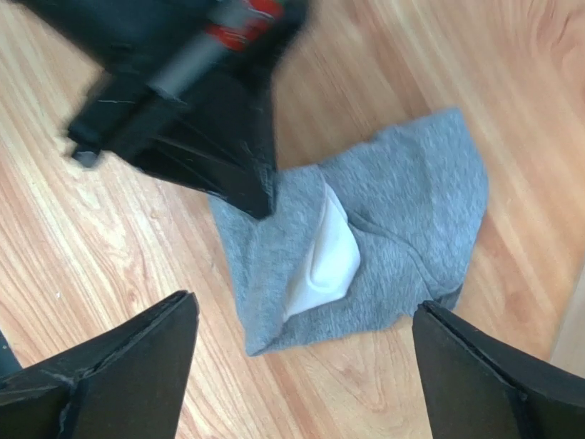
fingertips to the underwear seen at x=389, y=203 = 119mm.
